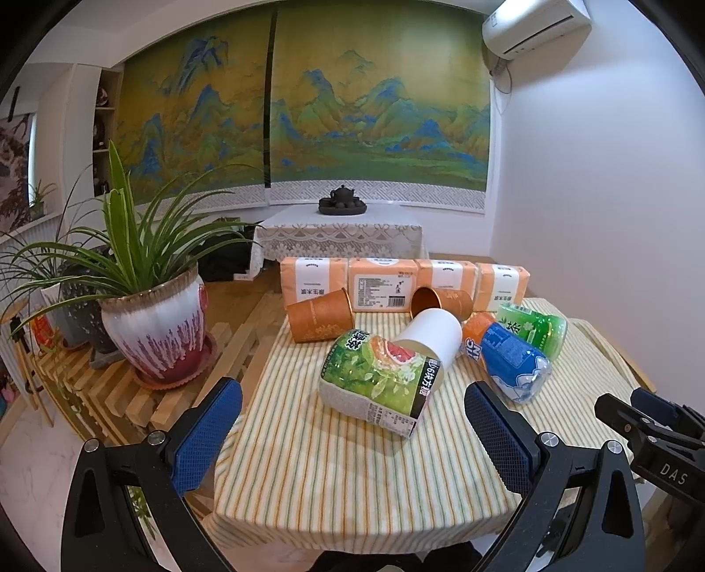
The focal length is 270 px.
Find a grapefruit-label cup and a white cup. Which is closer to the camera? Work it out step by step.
Grapefruit-label cup: at (378, 382), depth ≈ 22.1 cm
White cup: at (434, 334), depth ≈ 28.6 cm
Depths: 22.1 < 28.6
Answer: grapefruit-label cup
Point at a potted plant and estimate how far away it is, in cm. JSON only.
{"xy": [150, 291], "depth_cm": 23.6}
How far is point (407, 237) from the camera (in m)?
1.089
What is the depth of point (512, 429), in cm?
7.1
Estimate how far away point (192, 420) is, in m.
0.071
